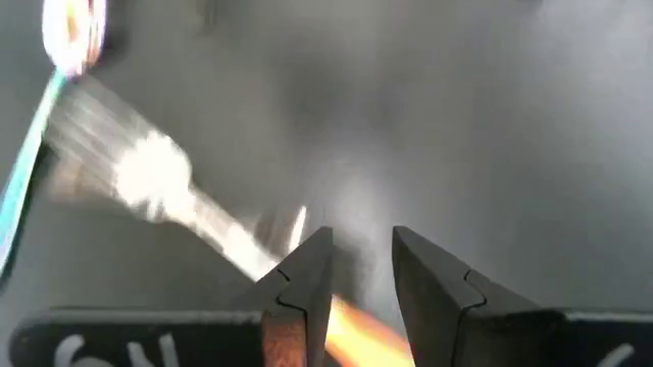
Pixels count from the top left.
[request] If the image were cropped to keep only x < width / 2, would the iridescent spoon at pixel 73,16 be cut out?
[reply] no
[request] If y coordinates were measured upward from the bottom edge of the photo, which of the iridescent spoon at pixel 73,16 or the teal handle at pixel 14,193 would have the larger y?
[reply] the iridescent spoon
[request] Is the claim 'the iridescent spoon at pixel 73,16 is not on the right side of the photo' correct?
[reply] yes
